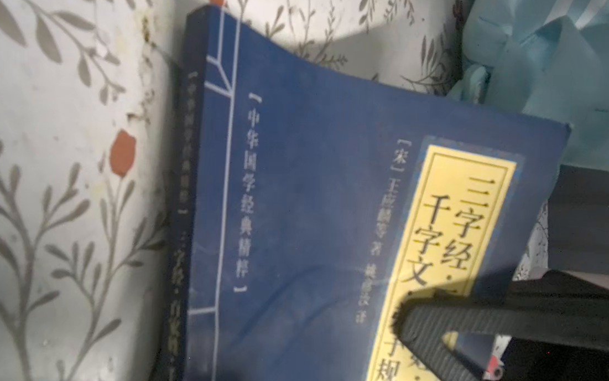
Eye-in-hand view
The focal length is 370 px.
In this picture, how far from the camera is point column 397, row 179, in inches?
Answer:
Maybe 5.3 in.
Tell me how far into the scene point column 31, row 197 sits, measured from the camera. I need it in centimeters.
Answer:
6.5 cm or so.
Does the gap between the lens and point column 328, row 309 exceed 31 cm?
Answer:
No
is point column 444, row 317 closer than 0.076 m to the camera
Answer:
No
